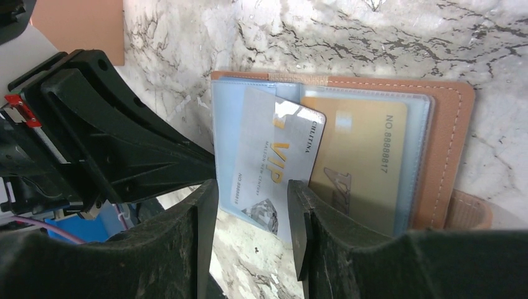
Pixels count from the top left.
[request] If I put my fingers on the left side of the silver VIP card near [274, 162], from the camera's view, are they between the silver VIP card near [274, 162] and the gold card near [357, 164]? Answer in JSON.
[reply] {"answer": "no"}
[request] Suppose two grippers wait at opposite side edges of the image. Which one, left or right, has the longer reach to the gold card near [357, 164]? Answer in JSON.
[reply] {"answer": "left"}
